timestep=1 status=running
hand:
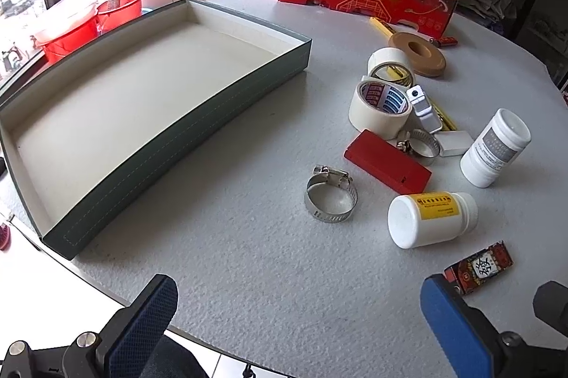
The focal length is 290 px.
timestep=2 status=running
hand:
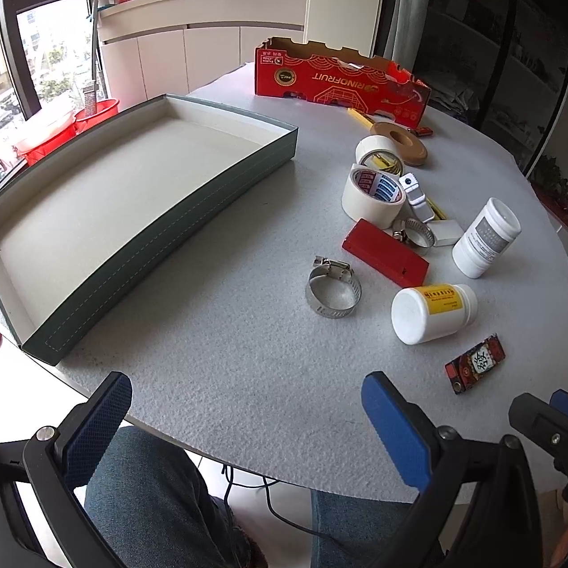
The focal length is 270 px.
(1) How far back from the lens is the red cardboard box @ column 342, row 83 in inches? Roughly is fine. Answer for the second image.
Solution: ~12 in
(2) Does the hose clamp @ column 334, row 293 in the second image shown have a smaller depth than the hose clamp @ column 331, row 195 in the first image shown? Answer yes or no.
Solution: yes
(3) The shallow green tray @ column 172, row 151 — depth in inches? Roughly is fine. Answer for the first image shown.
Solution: ~8 in
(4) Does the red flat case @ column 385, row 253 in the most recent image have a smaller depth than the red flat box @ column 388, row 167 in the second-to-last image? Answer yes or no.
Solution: yes
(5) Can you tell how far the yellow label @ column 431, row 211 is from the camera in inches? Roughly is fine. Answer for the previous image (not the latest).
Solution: ~7 in
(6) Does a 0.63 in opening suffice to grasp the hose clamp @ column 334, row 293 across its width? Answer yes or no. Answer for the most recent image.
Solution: no
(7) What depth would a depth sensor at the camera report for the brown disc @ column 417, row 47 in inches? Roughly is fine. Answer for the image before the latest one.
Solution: ~13 in
